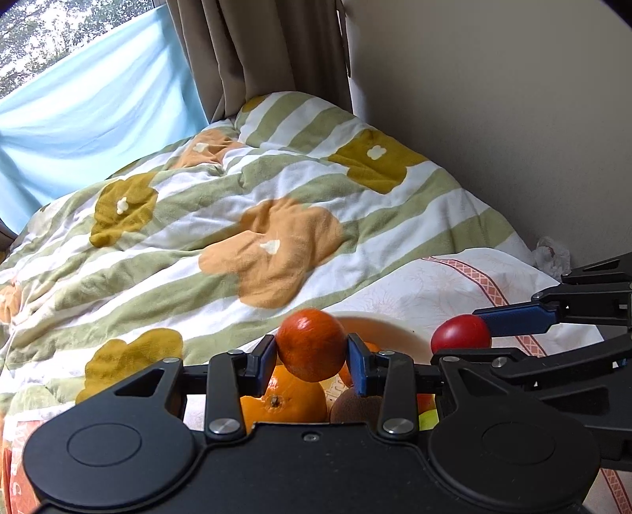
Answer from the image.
1. From this vantage point, how far off is point (x=225, y=125)? Give it in cm.
around 92.9 cm
2. For this image, determine the depth of point (x=261, y=163). Give it in cm.
around 66.2 cm
3. Point (x=85, y=275) is how far from the camera? Give it in cm.
around 55.9 cm
4. Tell me the distance from the viewpoint to point (x=365, y=82). Give it in cm.
around 95.7 cm
